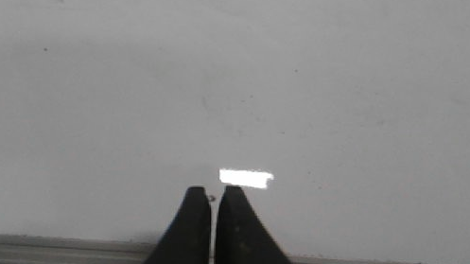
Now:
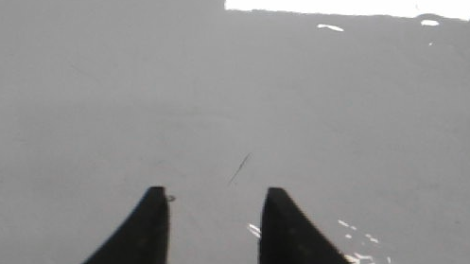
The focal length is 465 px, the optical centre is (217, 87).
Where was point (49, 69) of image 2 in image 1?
out of view
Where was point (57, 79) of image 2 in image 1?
out of view
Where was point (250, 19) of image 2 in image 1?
out of view
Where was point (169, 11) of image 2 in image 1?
out of view
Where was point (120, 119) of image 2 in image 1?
out of view
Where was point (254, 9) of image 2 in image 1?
out of view
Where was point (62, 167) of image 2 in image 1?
out of view
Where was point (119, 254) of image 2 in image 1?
on the gripper
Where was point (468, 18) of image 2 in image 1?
out of view
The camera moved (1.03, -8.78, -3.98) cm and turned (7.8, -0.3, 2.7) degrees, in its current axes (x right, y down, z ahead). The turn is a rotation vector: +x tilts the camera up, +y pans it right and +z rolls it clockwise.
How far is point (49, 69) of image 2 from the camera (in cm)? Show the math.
Match in image 1: out of view, so can't triangulate
Estimated depth ≈ 21.7 cm
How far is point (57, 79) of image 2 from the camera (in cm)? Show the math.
Match in image 1: out of view, so can't triangulate
Estimated depth ≈ 21.6 cm
